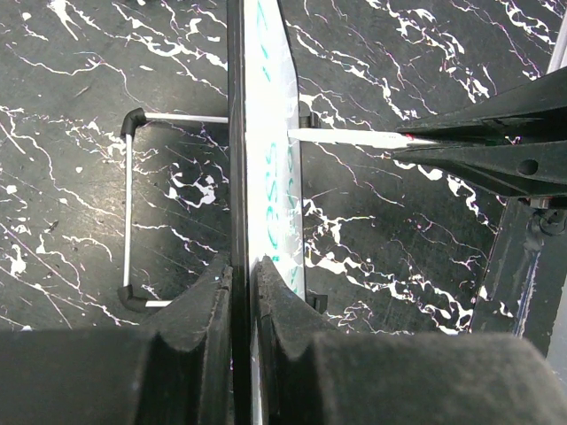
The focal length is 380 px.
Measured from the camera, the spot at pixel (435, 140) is 24.9 cm away.
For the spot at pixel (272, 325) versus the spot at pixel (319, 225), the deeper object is the spot at pixel (319, 225).
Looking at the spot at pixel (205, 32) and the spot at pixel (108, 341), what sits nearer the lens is the spot at pixel (108, 341).
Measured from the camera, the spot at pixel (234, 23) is 13.5 cm away.
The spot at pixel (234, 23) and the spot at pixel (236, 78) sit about 2.1 cm from each other.
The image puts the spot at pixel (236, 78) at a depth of 13.3 cm.
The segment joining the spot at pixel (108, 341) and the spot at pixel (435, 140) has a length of 25.0 cm.
